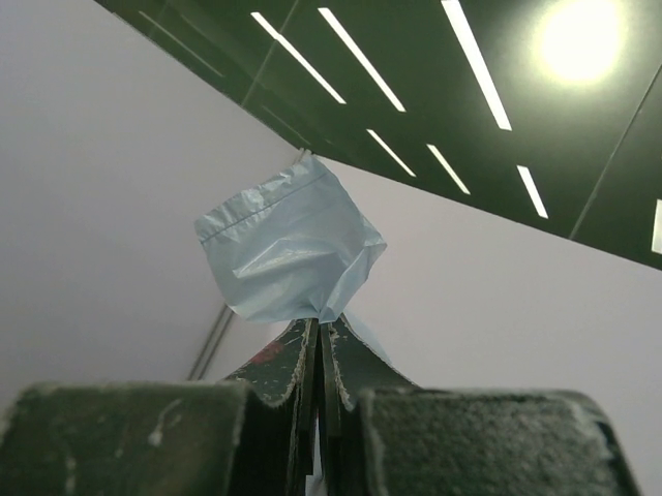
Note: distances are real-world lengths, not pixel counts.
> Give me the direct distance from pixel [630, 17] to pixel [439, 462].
around 260 cm
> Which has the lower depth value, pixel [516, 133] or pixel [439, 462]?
pixel [439, 462]
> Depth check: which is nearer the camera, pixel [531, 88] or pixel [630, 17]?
pixel [630, 17]
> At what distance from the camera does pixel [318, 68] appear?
around 288 cm
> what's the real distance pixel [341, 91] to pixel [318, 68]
around 24 cm
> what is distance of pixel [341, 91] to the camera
around 298 cm
